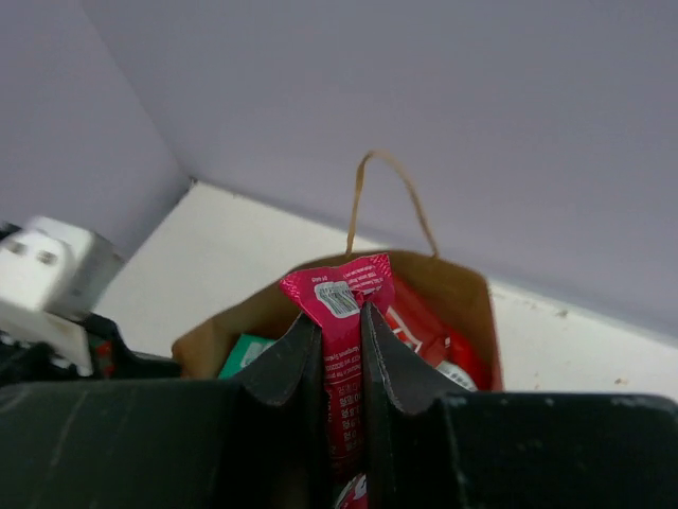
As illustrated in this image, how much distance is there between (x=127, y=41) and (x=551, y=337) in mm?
682

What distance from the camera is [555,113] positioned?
1.187 feet

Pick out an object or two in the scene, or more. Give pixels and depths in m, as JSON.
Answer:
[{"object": "small pink packet", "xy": [341, 292], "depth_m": 0.123}, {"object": "red packet", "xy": [425, 329], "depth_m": 0.327}]

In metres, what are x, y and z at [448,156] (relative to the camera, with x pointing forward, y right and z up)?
(0.458, 0.111, 0.115)

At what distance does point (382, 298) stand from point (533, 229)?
16.10 inches

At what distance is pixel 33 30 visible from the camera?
506mm

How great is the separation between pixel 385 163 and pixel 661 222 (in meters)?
0.294

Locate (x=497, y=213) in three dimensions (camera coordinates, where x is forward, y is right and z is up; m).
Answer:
(0.495, 0.178, 0.057)

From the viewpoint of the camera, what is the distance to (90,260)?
0.650 ft

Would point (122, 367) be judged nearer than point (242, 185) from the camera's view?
Yes

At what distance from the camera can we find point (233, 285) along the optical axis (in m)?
0.645

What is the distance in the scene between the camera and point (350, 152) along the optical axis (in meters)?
0.526

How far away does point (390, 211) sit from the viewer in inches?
23.09

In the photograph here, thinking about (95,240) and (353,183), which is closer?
(95,240)

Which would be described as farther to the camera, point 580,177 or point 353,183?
point 353,183

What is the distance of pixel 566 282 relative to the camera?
539mm

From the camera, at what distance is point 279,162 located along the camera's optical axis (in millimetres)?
618

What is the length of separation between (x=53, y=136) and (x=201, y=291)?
0.292 m
